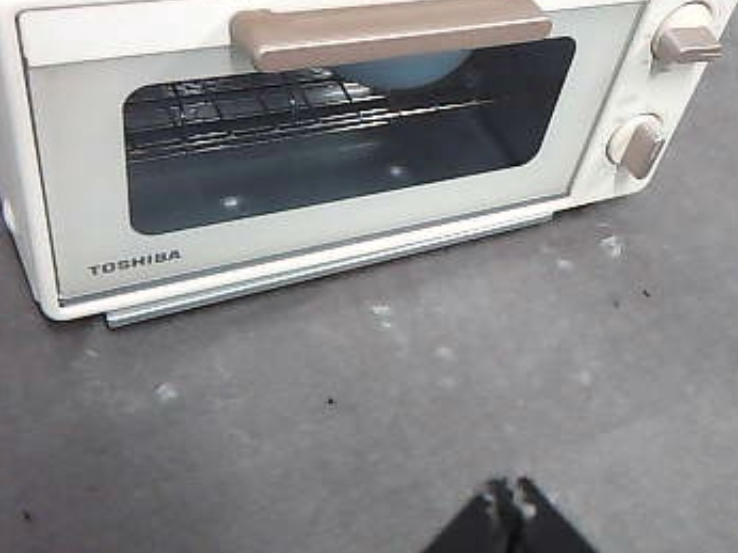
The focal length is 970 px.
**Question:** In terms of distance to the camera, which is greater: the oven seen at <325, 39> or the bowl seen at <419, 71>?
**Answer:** the bowl

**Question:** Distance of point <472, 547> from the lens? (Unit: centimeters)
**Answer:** roughly 10.5 centimeters

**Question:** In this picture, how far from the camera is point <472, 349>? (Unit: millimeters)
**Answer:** roughly 542 millimeters

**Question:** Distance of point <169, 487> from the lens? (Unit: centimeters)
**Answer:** roughly 46.4 centimeters

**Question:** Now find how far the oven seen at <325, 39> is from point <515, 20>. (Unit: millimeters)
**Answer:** roughly 87 millimeters

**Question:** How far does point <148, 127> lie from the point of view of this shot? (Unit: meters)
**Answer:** roughly 0.422 meters

